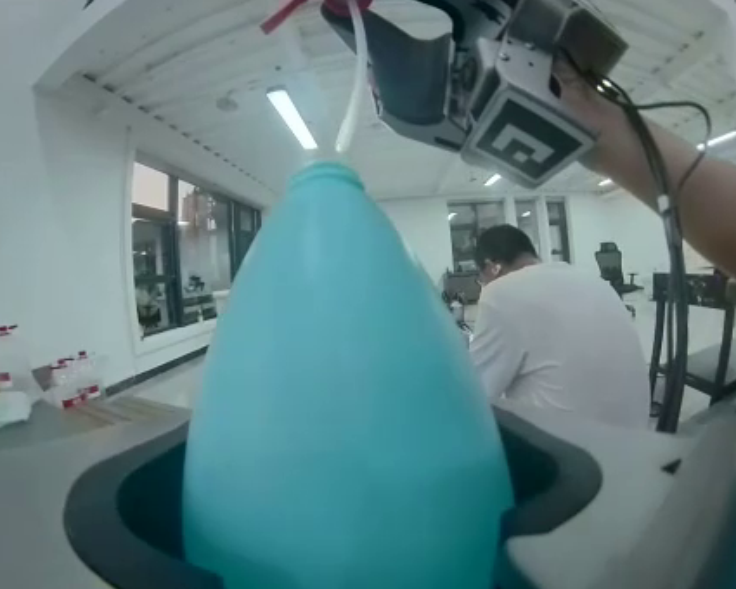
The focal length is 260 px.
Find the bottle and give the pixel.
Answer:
(345, 449)

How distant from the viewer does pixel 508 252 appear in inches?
32.82

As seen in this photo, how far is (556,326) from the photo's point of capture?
550 mm

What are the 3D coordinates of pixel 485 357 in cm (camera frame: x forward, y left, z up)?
(63.2, -29.8, -16.0)

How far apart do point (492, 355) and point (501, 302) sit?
5.33 inches

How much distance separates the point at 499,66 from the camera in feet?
0.302

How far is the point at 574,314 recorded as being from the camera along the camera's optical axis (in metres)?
0.539

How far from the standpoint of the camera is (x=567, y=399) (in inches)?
20.98

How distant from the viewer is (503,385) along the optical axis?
2.020 ft

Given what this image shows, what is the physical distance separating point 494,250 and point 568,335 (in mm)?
408

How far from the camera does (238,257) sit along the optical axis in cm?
422.6

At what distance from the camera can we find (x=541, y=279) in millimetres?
604

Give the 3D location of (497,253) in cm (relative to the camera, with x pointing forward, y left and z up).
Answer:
(85.0, -44.6, 13.6)
